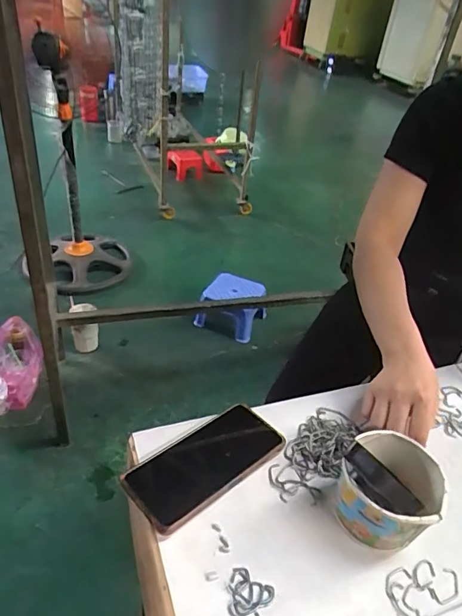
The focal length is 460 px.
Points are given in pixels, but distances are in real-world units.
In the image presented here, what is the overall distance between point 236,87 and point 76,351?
1.592 metres

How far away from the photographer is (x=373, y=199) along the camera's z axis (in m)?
0.678

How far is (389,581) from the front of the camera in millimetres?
421

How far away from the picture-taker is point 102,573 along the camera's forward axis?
44.87 inches

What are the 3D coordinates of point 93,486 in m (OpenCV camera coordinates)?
(-0.392, 0.508, 1.317)

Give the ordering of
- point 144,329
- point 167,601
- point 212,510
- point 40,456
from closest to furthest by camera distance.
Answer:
point 167,601
point 212,510
point 40,456
point 144,329

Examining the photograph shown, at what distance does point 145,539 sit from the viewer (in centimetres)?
42.2

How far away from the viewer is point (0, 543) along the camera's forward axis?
1216 mm

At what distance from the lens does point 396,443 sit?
1.511ft

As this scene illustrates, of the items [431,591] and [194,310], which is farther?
[194,310]

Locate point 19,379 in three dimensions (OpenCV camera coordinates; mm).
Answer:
(-680, 232, 1489)

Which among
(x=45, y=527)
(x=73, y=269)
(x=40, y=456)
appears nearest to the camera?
(x=45, y=527)

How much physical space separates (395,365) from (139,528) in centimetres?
33.5

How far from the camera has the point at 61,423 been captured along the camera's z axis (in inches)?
56.49

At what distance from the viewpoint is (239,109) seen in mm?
2569

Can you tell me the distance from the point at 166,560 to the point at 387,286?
16.48 inches

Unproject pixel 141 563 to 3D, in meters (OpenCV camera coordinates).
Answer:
(-0.079, 0.228, 0.411)

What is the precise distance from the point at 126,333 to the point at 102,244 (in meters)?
0.640

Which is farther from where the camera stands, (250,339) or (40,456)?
(250,339)

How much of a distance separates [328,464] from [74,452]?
3.658ft

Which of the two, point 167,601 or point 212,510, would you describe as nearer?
point 167,601

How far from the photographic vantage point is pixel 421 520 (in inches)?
15.54

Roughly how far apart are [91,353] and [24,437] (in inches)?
16.35
